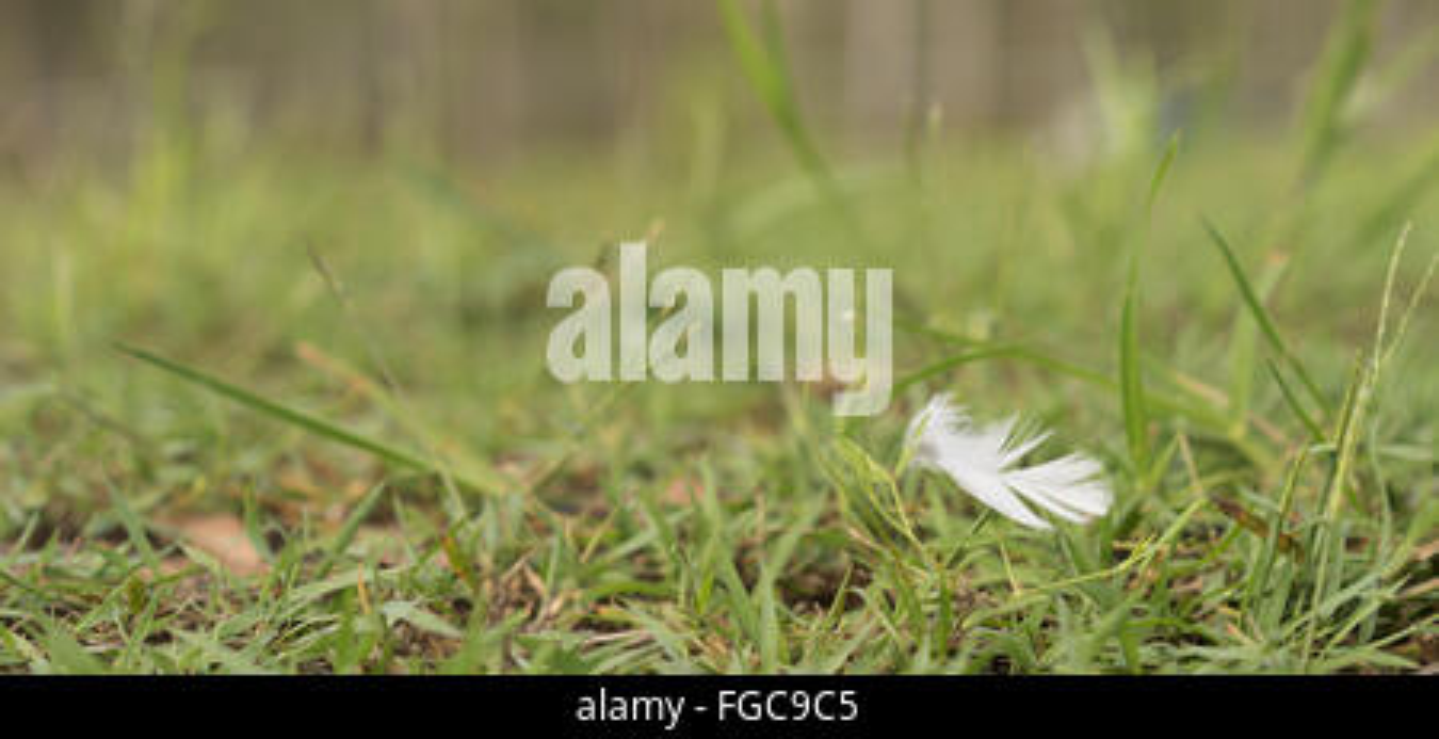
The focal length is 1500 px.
Question: Is the white feather more than 0.03 meters wide, edge to edge?
A) Yes
B) No
Answer: B

Question: How far away does the blade of grass @ (x=292, y=414) sit from the point where this was shot?
A) 0.652 meters
B) 0.332 meters
C) 1.280 meters
D) 2.512 meters
Answer: B

Question: Let me know the length of the blade of grass @ (x=292, y=414).
A) 0.023 meters
B) 0.046 meters
C) 0.091 meters
Answer: C

